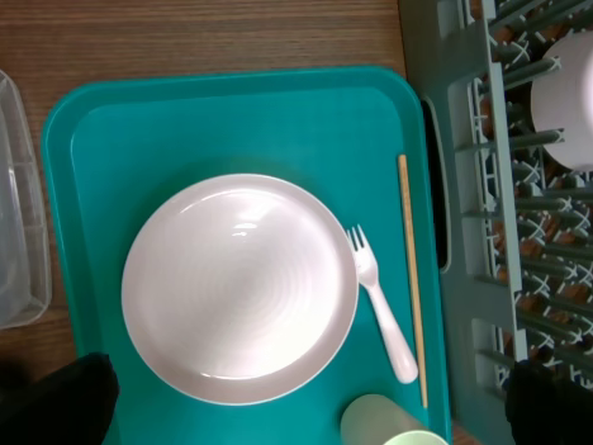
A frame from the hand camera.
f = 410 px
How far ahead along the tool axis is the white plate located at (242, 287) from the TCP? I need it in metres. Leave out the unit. 0.217
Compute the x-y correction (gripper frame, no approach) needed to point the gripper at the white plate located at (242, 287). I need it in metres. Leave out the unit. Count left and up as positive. [0.058, -0.122]
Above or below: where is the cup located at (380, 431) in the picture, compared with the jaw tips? below
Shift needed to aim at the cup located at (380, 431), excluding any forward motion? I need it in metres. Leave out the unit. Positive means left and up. [-0.052, -0.201]
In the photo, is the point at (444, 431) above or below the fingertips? below
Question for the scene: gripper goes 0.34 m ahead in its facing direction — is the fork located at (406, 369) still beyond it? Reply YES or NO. NO
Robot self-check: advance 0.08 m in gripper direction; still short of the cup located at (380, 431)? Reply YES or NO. YES
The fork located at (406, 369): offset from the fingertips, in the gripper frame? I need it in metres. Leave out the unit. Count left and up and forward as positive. [-0.086, -0.210, 0.213]
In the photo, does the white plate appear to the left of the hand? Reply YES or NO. YES
